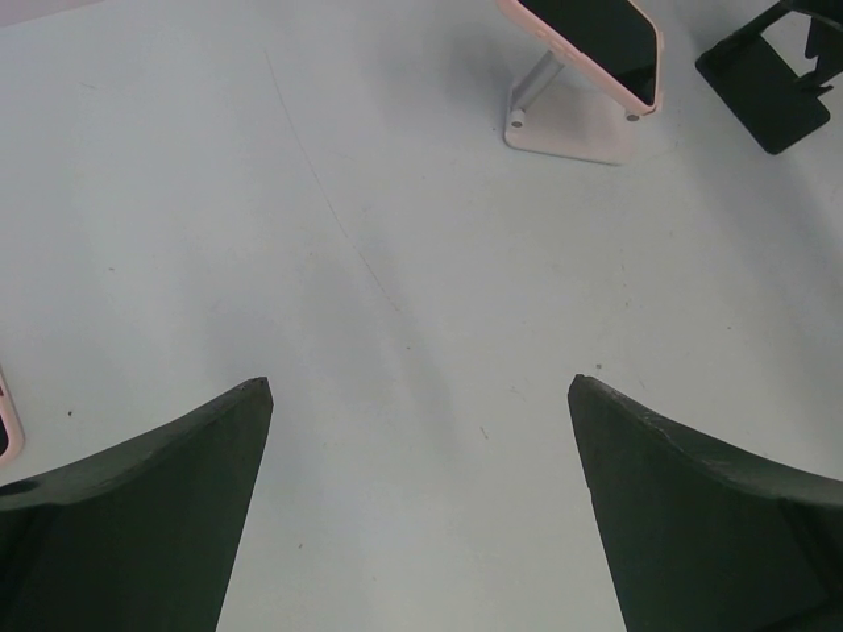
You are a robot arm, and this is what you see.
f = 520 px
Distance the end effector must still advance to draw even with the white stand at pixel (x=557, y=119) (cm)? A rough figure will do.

About 33 centimeters.

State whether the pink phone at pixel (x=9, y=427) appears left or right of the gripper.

Left.

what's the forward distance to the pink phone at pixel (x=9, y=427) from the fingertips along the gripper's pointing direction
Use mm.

About 87 millimeters.

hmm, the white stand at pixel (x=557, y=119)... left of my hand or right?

Right.

